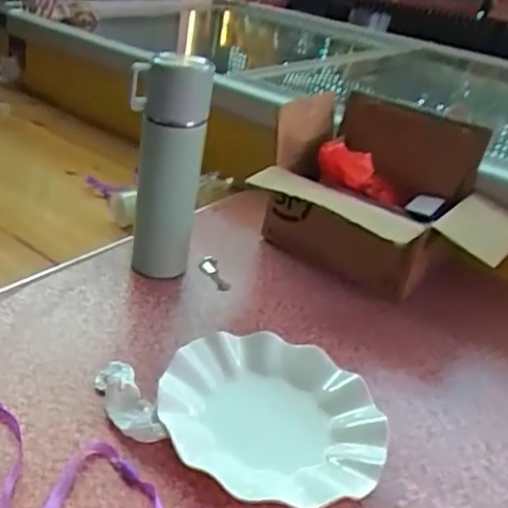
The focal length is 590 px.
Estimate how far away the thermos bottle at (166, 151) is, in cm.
63.1
